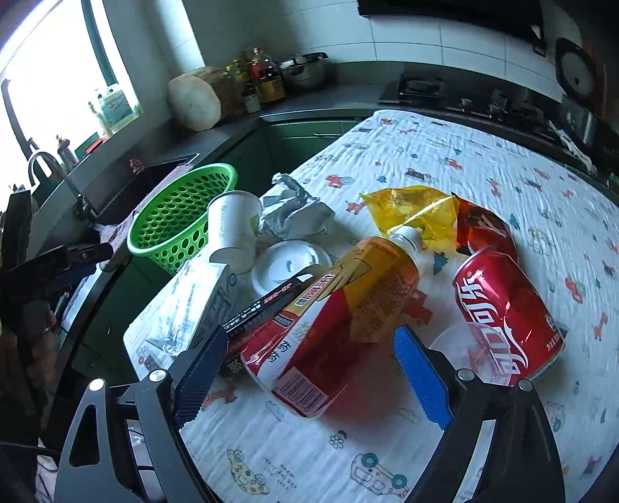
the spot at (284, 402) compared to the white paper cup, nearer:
the spot at (284, 402)
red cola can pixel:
(507, 310)
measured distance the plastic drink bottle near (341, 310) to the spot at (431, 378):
0.080 m
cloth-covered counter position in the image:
(445, 155)
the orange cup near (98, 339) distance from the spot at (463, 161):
no orange cup visible
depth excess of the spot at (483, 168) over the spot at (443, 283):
0.098 m
